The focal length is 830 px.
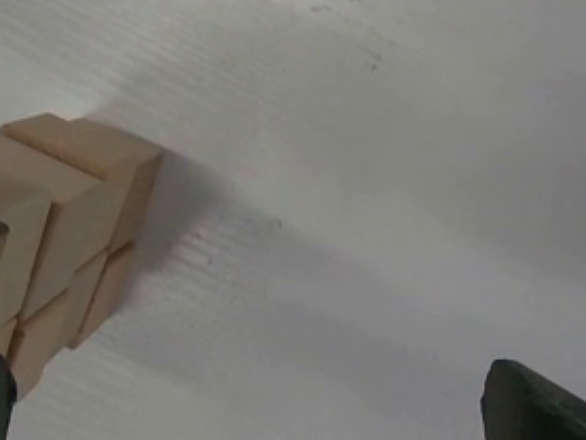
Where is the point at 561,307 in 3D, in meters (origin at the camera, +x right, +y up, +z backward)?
(0.084, -0.028, -0.260)

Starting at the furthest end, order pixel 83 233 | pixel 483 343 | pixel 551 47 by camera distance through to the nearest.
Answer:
pixel 483 343
pixel 551 47
pixel 83 233

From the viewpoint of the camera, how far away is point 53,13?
10.17 inches

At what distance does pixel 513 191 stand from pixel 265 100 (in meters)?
0.080

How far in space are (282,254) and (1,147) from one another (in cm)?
10.1

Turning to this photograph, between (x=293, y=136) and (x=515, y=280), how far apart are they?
0.082 meters

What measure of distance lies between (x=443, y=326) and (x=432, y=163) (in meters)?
0.052

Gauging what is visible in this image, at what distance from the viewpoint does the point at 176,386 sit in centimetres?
28.1

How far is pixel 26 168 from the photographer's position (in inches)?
7.28

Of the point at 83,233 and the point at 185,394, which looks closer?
the point at 83,233

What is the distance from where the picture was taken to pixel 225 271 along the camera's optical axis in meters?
0.270

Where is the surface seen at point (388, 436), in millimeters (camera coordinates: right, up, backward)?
(32, -73, -276)

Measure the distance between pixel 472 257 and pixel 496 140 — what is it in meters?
0.036

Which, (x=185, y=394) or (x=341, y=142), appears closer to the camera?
(x=341, y=142)

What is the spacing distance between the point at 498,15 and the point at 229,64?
0.080m

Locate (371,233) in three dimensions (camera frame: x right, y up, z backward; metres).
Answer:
(0.024, -0.005, -0.262)

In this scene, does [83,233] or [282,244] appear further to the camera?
[282,244]

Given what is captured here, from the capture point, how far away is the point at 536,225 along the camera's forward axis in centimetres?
25.5

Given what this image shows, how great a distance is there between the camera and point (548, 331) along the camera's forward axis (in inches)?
10.31

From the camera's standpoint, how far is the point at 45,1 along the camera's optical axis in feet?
0.846

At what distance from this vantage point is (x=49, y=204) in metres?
0.174

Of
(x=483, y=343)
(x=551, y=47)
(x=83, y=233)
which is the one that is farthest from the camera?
(x=483, y=343)

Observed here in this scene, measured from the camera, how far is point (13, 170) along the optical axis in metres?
0.179
